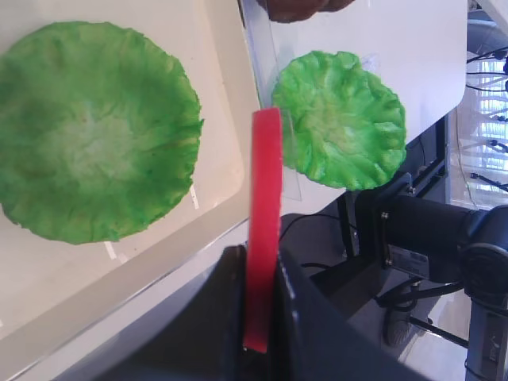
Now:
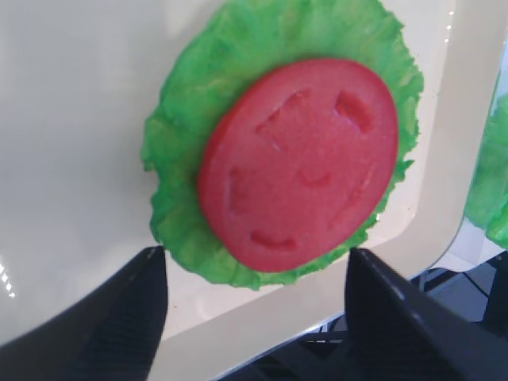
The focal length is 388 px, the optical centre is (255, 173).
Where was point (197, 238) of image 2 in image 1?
[35, 216]
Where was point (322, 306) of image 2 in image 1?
[176, 255]
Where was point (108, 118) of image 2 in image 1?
out of view
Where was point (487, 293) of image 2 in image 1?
[356, 229]
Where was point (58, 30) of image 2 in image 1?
out of view
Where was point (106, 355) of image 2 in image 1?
on the gripper
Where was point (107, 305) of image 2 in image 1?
on the gripper
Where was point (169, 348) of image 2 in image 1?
[52, 315]
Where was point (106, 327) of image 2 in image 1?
on the gripper
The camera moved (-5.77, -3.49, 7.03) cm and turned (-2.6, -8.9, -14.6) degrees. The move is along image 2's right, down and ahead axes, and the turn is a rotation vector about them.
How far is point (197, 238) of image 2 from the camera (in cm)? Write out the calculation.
In image 1: (35, 216)
Lens distortion: small
Without the rotation = (35, 216) rotated by (2.6, 8.9, 14.6) degrees = (107, 151)
Disparity in x = 107 - 197 = -90 px
Pixels from centre = 107 - 255 = -148 px
Depth = (focal length × move right - pixels from centre × move ahead) / disparity = (388 × (-5.77) - (-148) × 7.03) / (-90) = (-2238.76 - (-1040.44)) / (-90) = -1198.32 / (-90) = 13.3 cm
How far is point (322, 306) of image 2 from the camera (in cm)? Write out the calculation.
In image 1: (176, 255)
Lens distortion: small
Without the rotation = (176, 255) rotated by (2.6, 8.9, 14.6) degrees = (222, 221)
Disparity in x = 222 - 322 = -100 px
Pixels from centre = 222 - 255 = -33 px
Depth = (focal length × move right - pixels from centre × move ahead) / disparity = (388 × (-5.77) - (-33) × 7.03) / (-100) = (-2238.76 - (-231.99)) / (-100) = -2006.77 / (-100) = 20.1 cm
